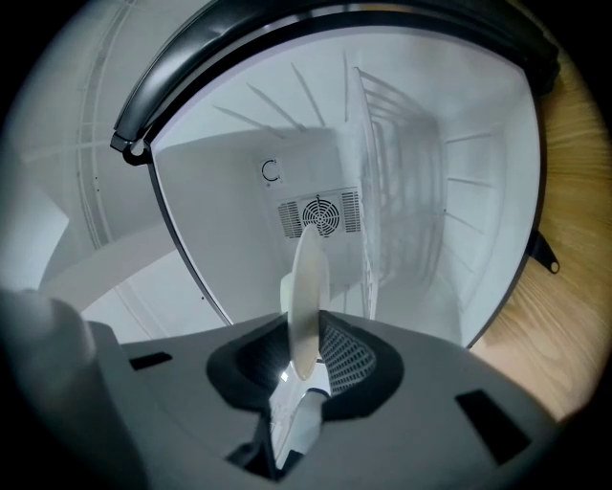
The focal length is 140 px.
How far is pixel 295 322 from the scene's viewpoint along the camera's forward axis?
0.293 feet

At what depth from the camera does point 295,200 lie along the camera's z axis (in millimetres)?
299

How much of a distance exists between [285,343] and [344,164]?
0.922ft

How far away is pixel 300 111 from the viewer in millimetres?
143

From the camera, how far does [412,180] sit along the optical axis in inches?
8.71

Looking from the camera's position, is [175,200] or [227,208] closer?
[175,200]

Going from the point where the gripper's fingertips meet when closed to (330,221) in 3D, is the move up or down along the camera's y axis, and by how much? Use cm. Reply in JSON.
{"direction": "up", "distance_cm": 10.0}

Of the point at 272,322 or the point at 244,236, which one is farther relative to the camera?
the point at 244,236

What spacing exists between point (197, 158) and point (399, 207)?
35.3cm

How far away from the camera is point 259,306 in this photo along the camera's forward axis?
27.7 centimetres

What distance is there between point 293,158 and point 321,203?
0.107m

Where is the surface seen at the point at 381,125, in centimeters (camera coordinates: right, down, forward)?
(13.0, -20.6, 19.4)

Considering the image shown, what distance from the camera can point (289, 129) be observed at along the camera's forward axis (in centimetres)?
19.3

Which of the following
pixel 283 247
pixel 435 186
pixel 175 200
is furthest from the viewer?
pixel 283 247

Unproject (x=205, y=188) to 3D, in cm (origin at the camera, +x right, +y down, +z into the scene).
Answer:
(-15.1, -8.3, 18.0)

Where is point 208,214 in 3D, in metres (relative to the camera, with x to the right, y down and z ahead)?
(-0.145, -0.043, 0.188)

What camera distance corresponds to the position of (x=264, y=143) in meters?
0.225

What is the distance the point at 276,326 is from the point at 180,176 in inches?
8.24

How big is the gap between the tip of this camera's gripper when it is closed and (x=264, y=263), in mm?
224

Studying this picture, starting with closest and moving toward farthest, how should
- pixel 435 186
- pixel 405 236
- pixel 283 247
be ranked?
1. pixel 435 186
2. pixel 405 236
3. pixel 283 247

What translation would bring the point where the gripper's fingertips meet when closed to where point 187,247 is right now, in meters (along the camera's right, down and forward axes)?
(-0.148, -0.048, 0.050)

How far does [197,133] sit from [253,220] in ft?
0.620

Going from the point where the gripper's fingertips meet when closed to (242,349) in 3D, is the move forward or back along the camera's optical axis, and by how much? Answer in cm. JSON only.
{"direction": "back", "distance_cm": 5.4}

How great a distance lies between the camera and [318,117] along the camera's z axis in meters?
0.167

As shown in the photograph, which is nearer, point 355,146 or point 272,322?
point 272,322

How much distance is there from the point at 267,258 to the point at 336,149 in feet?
0.881

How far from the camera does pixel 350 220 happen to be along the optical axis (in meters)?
0.289
